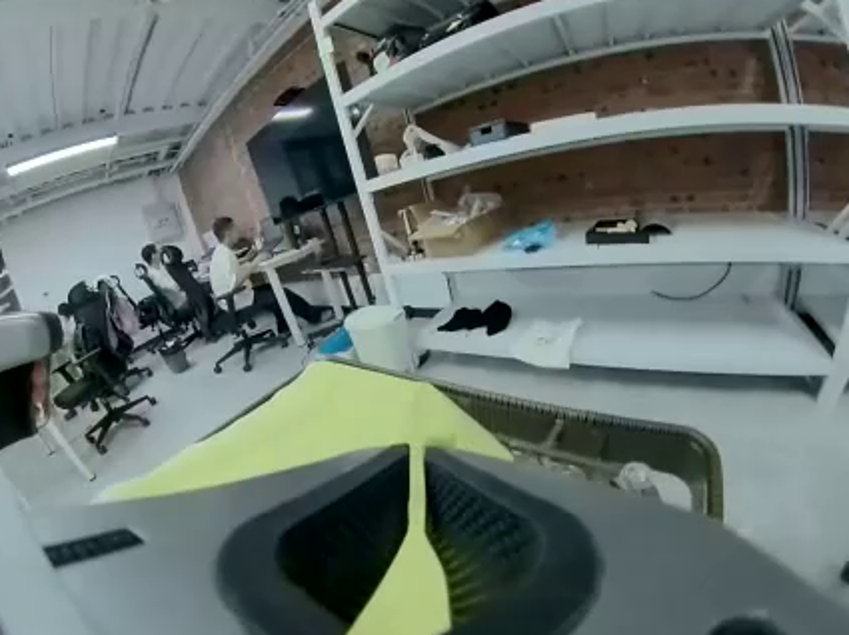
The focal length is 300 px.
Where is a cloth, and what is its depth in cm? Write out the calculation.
Position in the image: (542, 342)
Edges: (512, 344), (572, 344)
Span in the image = 572 - 512 = 60 px
True span ≈ 25.4 cm
Distance from the camera = focal length * true span / span in the image = 300 * 25.4 / 60 = 127.0 cm
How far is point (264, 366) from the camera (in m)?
2.222
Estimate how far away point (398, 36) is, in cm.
102.5
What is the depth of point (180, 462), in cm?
35.1
